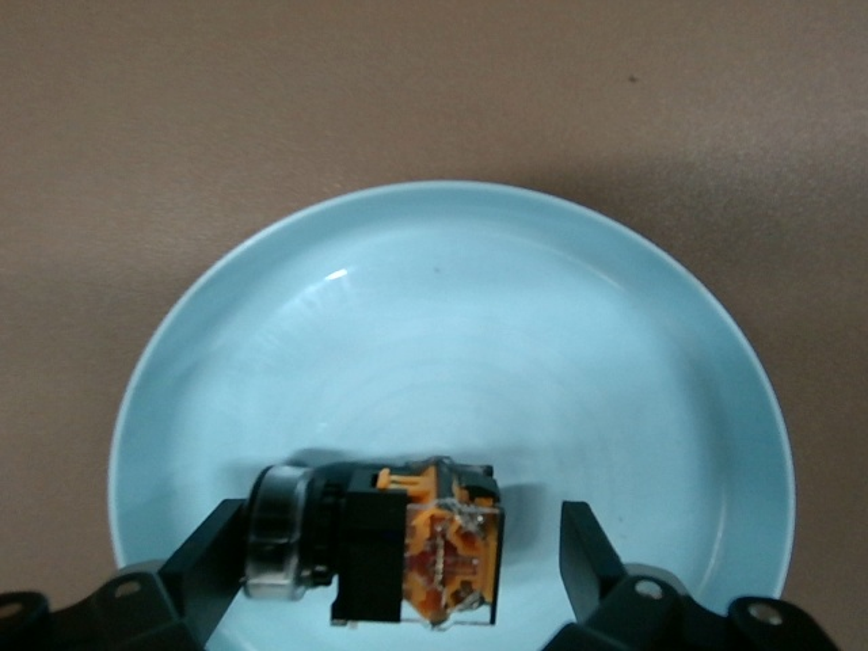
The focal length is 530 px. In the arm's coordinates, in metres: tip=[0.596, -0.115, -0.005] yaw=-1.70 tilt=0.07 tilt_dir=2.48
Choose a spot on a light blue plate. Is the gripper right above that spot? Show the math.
Light blue plate: pixel (471, 322)
Spot straight below the gripper: (405, 529)
Error right in the picture ≈ 0.021 m
Error up in the picture ≈ 0.066 m
Picture right, in the arm's axes = (cos(yaw), sin(yaw)) = (cos(-1.70), sin(-1.70)) = (-0.129, -0.992)
Picture up, in the arm's axes = (-sin(yaw), cos(yaw)) = (0.992, -0.129)
Move = error right * picture right + error up * picture up = 0.021 * (-0.129, -0.992) + 0.066 * (0.992, -0.129) = (0.063, -0.029) m
Goal = tip + move = (0.596, -0.115) + (0.063, -0.029) = (0.659, -0.144) m
Length of the move = sqrt(0.063^2 + (-0.029)^2) = 0.069 m
Lined up (within 0.02 m)? 0.069 >= 0.02, so no
